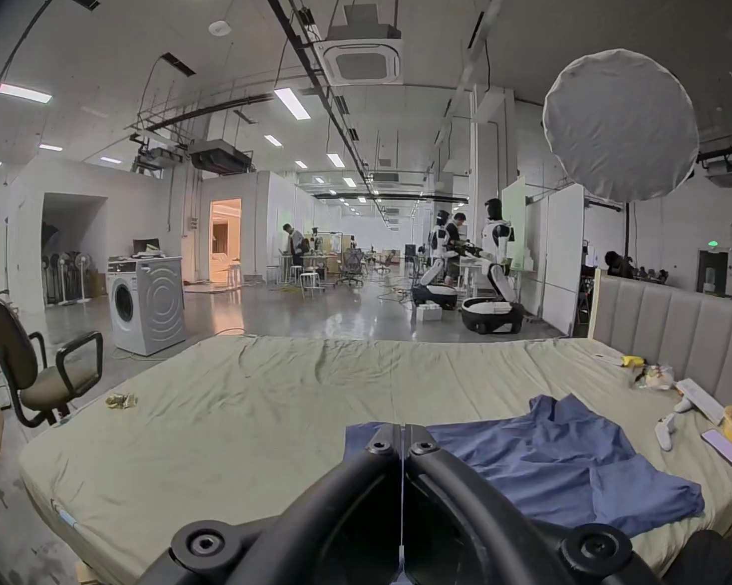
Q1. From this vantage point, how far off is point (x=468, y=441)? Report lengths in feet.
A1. 1.7

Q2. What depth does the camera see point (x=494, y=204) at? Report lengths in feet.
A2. 9.7

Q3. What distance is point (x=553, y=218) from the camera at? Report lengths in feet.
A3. 9.9

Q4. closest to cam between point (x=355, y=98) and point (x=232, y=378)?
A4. point (x=232, y=378)

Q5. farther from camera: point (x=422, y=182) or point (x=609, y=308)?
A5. point (x=422, y=182)

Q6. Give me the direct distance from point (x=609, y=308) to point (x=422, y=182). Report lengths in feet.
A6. 23.8

